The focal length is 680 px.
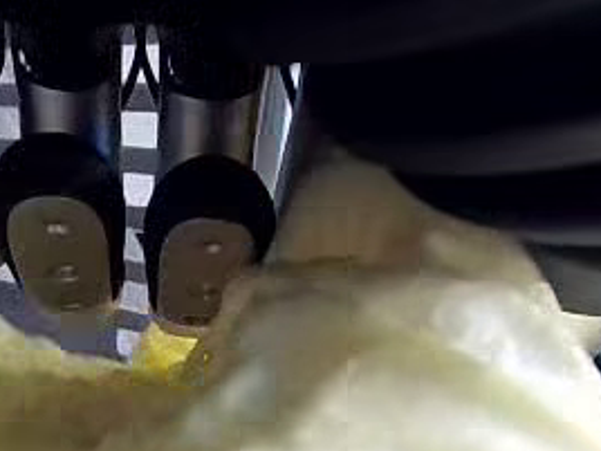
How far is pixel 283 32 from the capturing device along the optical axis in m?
0.072

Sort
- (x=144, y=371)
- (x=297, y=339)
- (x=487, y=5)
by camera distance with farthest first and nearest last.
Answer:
(x=144, y=371) > (x=297, y=339) > (x=487, y=5)

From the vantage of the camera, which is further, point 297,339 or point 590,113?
point 297,339

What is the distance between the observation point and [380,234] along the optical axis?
90 mm

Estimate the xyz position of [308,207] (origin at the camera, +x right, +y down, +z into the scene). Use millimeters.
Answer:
(1, -2, 98)

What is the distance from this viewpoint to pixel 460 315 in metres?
0.083

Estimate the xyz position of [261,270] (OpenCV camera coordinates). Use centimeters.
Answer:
(-0.6, 0.7, 10.1)

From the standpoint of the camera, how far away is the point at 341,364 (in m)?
0.080

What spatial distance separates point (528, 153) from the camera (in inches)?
2.72

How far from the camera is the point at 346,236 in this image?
3.68 inches

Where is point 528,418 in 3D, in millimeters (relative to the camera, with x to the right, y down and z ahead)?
(26, 22, 77)

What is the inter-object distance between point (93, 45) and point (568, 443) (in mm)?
83

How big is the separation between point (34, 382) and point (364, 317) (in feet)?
0.207

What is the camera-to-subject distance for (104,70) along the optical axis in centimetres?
10.8

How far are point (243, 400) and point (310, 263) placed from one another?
0.080ft

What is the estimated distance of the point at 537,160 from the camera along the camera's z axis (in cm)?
7.0

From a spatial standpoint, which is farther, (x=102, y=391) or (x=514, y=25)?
(x=102, y=391)

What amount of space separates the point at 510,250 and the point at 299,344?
0.028 meters

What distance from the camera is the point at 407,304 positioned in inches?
3.34

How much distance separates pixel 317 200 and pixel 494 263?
25 millimetres

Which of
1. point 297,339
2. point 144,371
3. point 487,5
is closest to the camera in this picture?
point 487,5

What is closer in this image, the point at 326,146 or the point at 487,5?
the point at 487,5
